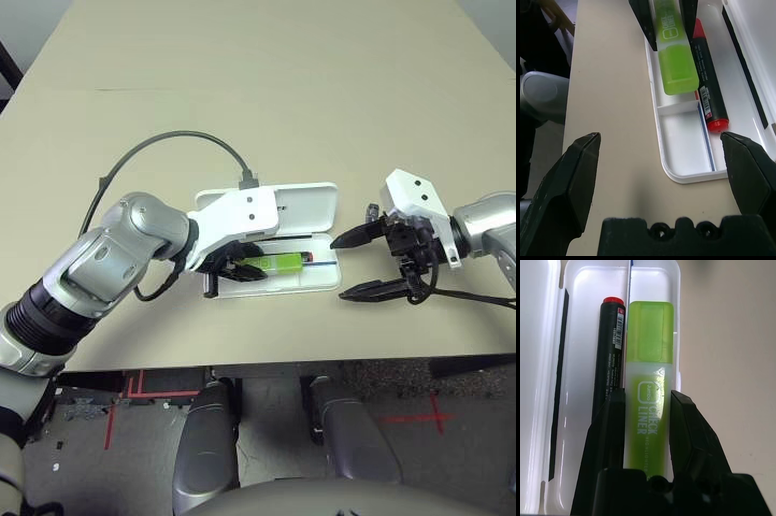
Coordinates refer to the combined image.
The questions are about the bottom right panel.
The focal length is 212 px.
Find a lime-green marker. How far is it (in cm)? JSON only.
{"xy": [648, 356], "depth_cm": 10.6}
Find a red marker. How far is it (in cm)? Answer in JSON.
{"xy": [610, 339], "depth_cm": 14.5}
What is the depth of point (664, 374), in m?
0.106
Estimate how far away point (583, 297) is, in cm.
16.1
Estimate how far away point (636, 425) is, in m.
0.103
